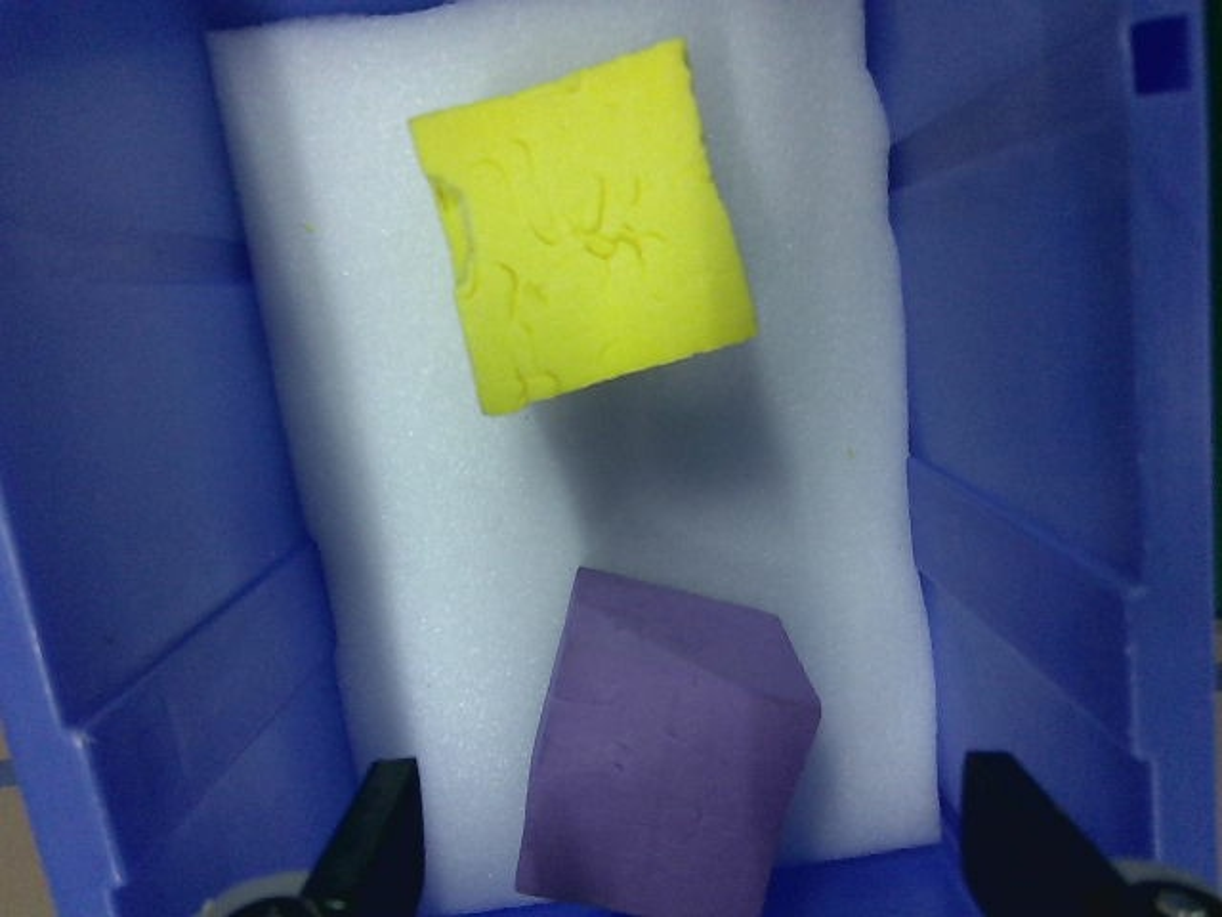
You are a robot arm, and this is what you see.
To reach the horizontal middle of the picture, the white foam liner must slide right.
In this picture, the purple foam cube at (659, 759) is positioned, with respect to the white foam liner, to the right.
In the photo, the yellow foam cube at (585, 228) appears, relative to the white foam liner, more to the right.
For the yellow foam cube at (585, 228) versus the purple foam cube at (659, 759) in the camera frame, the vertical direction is up.
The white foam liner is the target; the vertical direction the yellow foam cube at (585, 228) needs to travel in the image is down.
